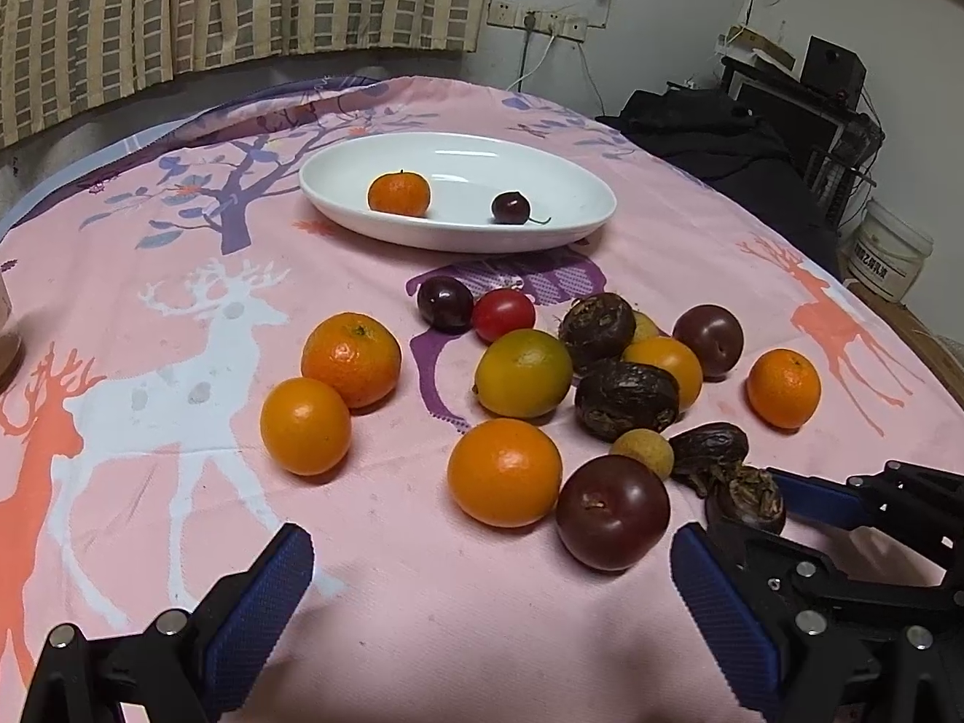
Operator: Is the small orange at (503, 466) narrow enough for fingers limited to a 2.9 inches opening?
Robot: Yep.
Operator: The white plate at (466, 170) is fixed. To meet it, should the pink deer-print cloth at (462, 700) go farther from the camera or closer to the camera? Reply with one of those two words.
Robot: Farther.
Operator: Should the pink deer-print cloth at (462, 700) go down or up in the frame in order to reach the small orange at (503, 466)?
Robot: Up.
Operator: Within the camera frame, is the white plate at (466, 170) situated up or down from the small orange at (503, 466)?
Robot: Up.
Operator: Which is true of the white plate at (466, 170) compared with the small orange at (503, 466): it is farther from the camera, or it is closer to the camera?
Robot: Farther.
